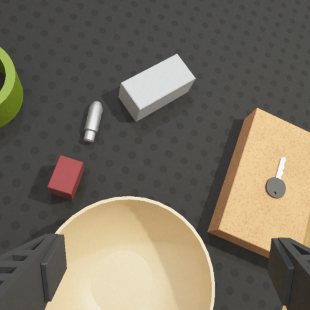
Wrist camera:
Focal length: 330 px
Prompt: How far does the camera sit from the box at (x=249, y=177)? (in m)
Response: 0.402 m

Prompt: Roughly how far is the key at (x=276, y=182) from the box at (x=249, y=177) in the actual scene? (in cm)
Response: 3.5 cm

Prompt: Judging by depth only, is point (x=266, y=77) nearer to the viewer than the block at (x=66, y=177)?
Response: no

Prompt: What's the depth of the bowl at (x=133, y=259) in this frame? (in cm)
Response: 38.4 cm

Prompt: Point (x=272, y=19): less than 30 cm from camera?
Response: no

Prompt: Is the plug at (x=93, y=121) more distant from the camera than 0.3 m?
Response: yes

